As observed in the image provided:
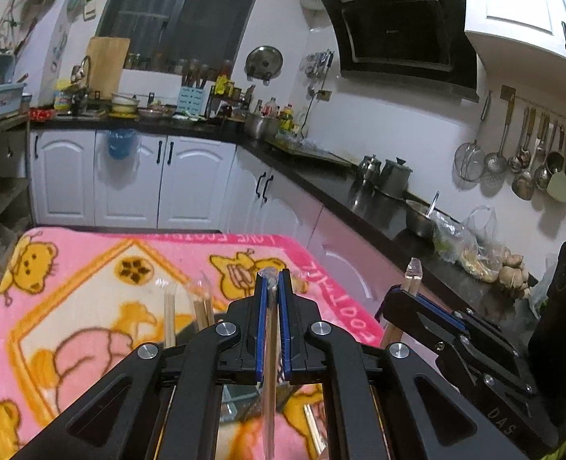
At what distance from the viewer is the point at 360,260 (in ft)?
2.17

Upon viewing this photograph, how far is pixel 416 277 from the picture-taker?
0.12 meters

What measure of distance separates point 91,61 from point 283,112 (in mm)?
1457

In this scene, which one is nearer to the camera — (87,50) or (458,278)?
(458,278)

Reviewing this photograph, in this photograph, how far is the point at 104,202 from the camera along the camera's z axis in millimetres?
1174

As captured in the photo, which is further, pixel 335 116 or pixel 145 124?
pixel 335 116

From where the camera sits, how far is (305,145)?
147.2 centimetres

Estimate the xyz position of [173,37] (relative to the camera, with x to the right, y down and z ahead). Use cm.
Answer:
(-80.1, -145.0, 133.6)

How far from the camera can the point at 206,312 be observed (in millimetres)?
231

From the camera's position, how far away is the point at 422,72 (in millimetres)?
847

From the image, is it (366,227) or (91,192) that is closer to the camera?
(366,227)

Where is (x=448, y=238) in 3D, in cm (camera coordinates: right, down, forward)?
(42.2, 2.5, 53.6)

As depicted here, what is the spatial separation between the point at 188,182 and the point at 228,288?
1038 millimetres

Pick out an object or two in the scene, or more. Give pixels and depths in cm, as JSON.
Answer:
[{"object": "pink blanket", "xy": [78, 284], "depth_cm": 35.7}]

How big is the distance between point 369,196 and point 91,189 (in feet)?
4.62

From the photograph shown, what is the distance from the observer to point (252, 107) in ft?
5.81

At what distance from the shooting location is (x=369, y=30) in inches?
37.02

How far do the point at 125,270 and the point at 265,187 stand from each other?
75.1 centimetres
